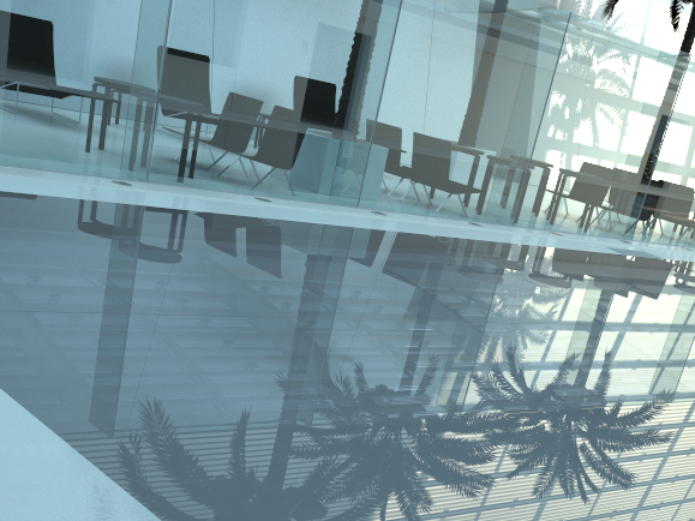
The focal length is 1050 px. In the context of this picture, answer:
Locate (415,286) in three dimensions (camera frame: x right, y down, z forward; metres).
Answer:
(0.56, 0.21, 8.82)

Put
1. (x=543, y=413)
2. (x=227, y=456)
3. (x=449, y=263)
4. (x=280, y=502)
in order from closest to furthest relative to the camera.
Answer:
(x=280, y=502)
(x=227, y=456)
(x=543, y=413)
(x=449, y=263)

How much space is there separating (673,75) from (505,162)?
11.2ft

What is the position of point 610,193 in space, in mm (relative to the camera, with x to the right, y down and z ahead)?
(3799, -913, 15902)

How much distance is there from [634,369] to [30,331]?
4.29m

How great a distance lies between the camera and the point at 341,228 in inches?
439

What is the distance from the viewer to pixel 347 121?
1237 cm

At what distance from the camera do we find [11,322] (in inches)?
208

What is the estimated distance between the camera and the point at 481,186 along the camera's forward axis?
46.2ft

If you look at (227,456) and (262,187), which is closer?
(227,456)

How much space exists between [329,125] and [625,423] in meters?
6.90

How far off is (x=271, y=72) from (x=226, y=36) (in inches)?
25.9

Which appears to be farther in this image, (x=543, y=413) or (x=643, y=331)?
(x=643, y=331)

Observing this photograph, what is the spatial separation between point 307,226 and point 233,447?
21.8 feet

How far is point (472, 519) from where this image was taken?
13.1 feet

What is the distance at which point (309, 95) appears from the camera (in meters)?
11.9

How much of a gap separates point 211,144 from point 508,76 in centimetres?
435

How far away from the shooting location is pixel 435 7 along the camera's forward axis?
12.8 m

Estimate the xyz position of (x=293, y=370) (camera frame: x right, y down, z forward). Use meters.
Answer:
(-0.28, 0.56, 5.54)

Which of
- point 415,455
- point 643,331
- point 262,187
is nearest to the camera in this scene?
point 415,455

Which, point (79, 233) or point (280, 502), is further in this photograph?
point (79, 233)

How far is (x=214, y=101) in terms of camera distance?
11.2m

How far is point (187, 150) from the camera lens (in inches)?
437
